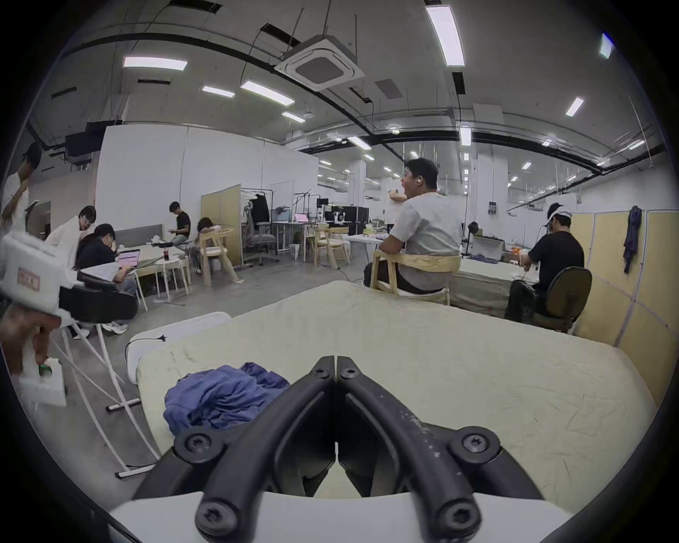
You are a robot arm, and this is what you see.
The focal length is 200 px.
sensor-to-point [462, 262] distance ... 6.8 feet.
point [502, 173] camera depth ... 14.0 feet.
more distant of point [210, 145] / point [243, 392] ... Point [210, 145].
point [430, 274] range from camera ... 3.5 feet.
